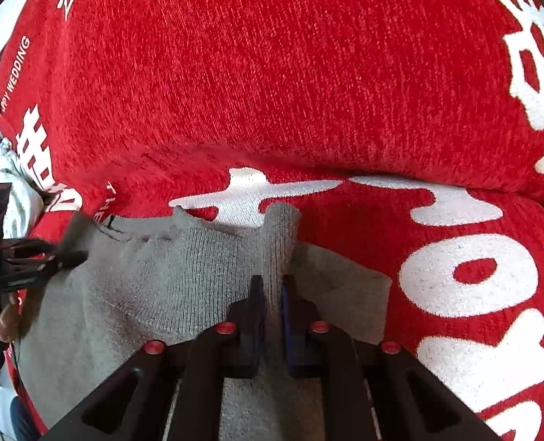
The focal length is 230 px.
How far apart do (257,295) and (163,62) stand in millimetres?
168

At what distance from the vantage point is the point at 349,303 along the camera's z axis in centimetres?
11.8

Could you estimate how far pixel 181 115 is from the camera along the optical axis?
152 millimetres

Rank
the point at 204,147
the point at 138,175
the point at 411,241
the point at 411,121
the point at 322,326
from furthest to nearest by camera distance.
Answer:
the point at 138,175, the point at 204,147, the point at 411,241, the point at 411,121, the point at 322,326

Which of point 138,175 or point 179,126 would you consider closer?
point 179,126

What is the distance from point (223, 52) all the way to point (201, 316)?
6.48 inches

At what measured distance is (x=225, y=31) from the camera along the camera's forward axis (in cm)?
10.6

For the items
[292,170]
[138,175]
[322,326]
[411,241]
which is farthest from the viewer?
[138,175]

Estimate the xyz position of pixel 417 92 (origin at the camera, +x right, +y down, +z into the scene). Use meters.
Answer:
(0.083, -0.073, 0.099)

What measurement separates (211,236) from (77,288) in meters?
0.183

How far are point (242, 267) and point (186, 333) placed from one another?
5.7 cm

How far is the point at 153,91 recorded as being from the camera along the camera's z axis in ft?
0.472

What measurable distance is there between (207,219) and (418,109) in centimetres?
19.2

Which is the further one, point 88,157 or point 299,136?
point 88,157

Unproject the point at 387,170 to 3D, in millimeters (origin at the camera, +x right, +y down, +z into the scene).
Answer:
(86, -38, 156)

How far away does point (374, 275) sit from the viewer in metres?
0.126

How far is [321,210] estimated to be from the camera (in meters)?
0.186

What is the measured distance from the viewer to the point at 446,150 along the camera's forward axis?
118 millimetres

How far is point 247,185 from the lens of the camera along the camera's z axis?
0.232m

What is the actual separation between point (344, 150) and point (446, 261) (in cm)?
10.6

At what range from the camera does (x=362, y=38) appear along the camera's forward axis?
0.293 ft

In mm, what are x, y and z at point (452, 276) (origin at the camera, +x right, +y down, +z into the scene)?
(122, 37, 119)

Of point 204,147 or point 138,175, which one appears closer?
point 204,147
